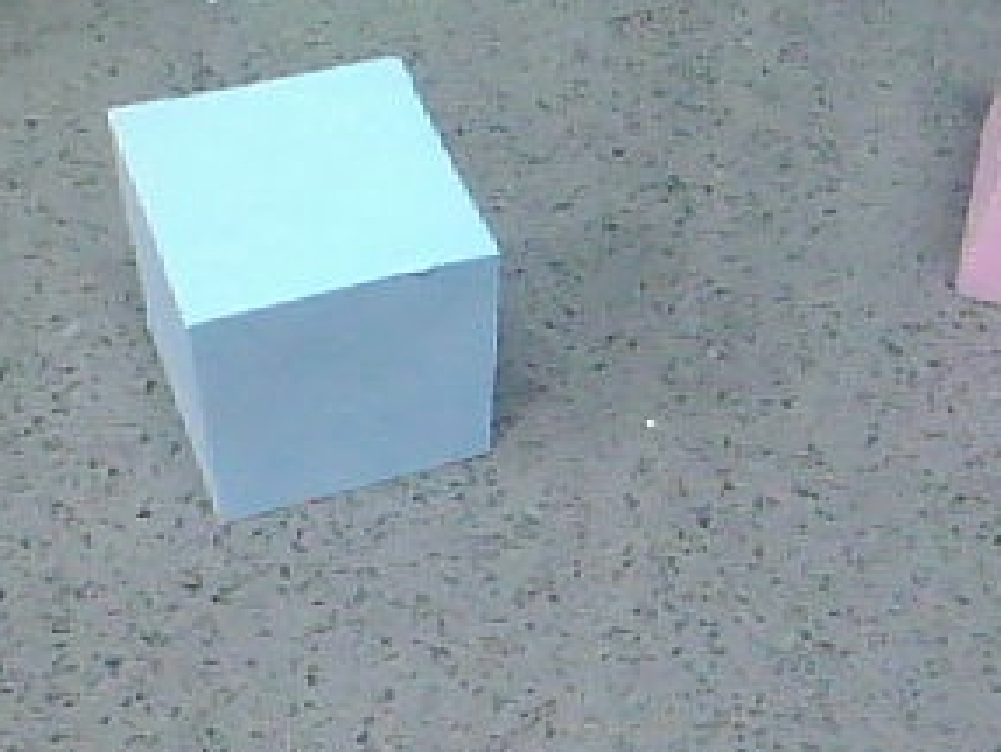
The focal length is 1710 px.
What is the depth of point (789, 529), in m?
0.36
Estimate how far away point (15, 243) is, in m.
0.39
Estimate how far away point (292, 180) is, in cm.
32.7
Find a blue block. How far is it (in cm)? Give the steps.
Location: (316, 250)
Endpoints: (283, 83), (363, 484)
Span in the image = sqrt((363 - 283)^2 + (484 - 83)^2) = 409 px
Physical span: about 8.2 cm
Distance from the camera = focal length * physical span / span in the image = 1710 * 8.2 / 409 = 34.3 cm
